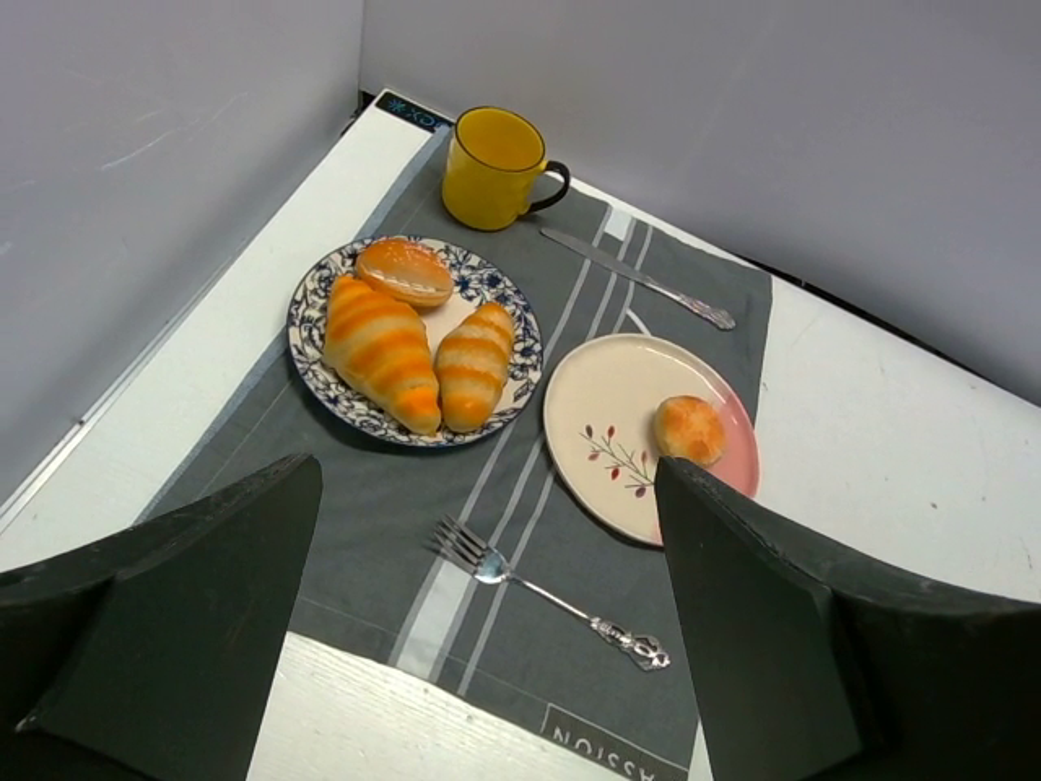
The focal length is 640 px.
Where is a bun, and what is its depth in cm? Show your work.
Position in the image: (688, 427)
Endpoints: (654, 431), (723, 431)
Size in pixels = 723 − 654 = 69 px
True size ≈ 5.9 cm
Depth = focal length × true size / size in pixels = 640 × 5.9 / 69 = 54.7 cm
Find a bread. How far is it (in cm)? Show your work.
Position in the image: (378, 349)
Endpoints: (359, 390), (415, 314)
Size in pixels = √((415 − 359)² + (390 − 314)²) = 94 px
True size ≈ 7.5 cm
Depth = focal length × true size / size in pixels = 640 × 7.5 / 94 = 51.1 cm
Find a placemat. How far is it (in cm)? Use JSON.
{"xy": [381, 597], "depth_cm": 44.2}
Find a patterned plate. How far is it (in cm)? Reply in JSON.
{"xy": [482, 283], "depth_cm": 59.5}
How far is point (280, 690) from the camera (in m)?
0.40
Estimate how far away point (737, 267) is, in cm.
72.4
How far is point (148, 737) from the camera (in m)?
0.08
